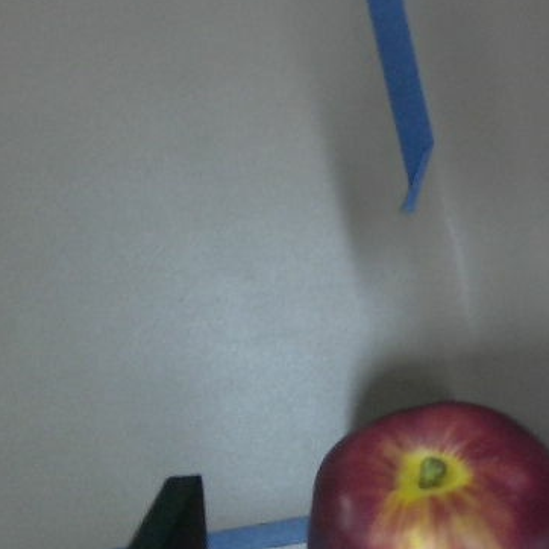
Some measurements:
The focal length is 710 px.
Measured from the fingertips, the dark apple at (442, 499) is 24 millimeters away.
